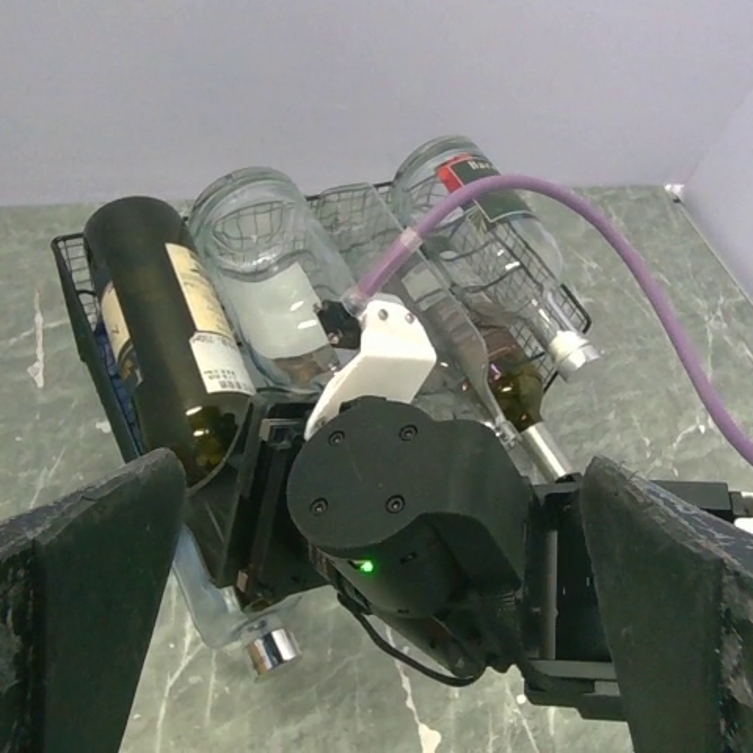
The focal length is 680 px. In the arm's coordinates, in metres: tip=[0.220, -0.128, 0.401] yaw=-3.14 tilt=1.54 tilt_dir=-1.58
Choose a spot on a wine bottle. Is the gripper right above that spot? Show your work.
Wine bottle: pixel (173, 338)
Spot straight below the gripper: (247, 747)
Offset right in the image ≈ -0.087 m
Offset up in the image ≈ 0.189 m
Image right, in the arm's axes = (cos(yaw), sin(yaw)) = (cos(-3.14), sin(-3.14)) = (-1.000, -0.002)
Image up, in the arm's axes = (-sin(yaw), cos(yaw)) = (0.002, -1.000)
Move = offset right × image right + offset up × image up = -0.087 × (-1.000, -0.002) + 0.189 × (0.002, -1.000) = (0.087, -0.189) m
New position = tip + move = (0.220, -0.128) + (0.087, -0.189) = (0.307, -0.317) m
Distance to move = √(0.087² + (-0.189)²) = 0.208 m
Lined up (within 0.02 m)? 0.208 ≥ 0.02, so no
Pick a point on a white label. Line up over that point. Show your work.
White label: pixel (214, 349)
Spot straight below the gripper: (247, 747)
Offset right in the image ≈ -0.063 m
Offset up in the image ≈ 0.187 m
Image right, in the arm's axes = (cos(yaw), sin(yaw)) = (cos(-3.14), sin(-3.14)) = (-1.000, -0.002)
Image up, in the arm's axes = (-sin(yaw), cos(yaw)) = (0.002, -1.000)
Move = offset right × image right + offset up × image up = -0.063 × (-1.000, -0.002) + 0.187 × (0.002, -1.000) = (0.063, -0.187) m
New position = tip + move = (0.220, -0.128) + (0.063, -0.187) = (0.283, -0.315) m
Distance to move = √(0.063² + (-0.187)²) = 0.197 m
Lined up before moving (within 0.02 m)? 0.197 ≥ 0.02, so no
